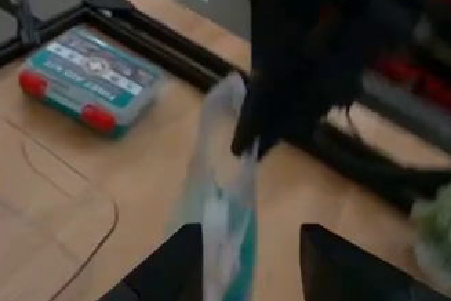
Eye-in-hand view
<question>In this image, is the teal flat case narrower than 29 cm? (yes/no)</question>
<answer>Yes.</answer>
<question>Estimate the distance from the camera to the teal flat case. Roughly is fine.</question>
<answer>54 cm.</answer>
